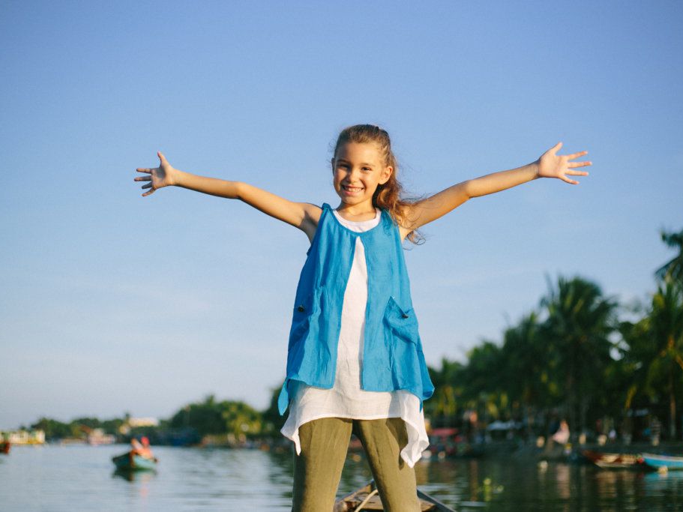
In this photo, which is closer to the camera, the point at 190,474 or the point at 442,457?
the point at 190,474

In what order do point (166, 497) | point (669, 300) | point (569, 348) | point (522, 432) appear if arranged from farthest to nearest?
1. point (522, 432)
2. point (569, 348)
3. point (669, 300)
4. point (166, 497)

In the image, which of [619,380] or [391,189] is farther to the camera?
[619,380]

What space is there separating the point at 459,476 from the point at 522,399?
825 inches

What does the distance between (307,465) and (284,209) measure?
0.93m

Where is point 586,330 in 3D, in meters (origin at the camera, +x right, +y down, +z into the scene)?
(13.53, 4.10, 41.06)

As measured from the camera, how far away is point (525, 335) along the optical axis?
4965 centimetres

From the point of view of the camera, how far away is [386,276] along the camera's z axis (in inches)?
101

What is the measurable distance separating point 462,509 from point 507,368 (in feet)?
119

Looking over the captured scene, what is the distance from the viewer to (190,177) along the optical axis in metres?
2.85

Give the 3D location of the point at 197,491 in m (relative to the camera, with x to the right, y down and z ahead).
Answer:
(-4.42, 7.23, 23.05)

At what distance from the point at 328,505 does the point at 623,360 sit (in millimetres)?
35873

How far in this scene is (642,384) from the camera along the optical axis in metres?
32.4

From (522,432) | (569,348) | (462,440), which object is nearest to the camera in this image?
(569,348)

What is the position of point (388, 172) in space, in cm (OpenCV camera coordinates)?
(18, -32, 282)

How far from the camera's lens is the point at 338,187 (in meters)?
2.76

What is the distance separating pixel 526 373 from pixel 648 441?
40.1 ft

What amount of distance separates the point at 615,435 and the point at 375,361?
47378 mm

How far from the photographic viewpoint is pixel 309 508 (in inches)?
94.6

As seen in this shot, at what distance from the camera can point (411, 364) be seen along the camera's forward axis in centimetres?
247

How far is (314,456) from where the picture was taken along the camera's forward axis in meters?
2.41

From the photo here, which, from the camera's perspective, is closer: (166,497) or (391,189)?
(391,189)

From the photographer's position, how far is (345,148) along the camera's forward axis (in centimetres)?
270
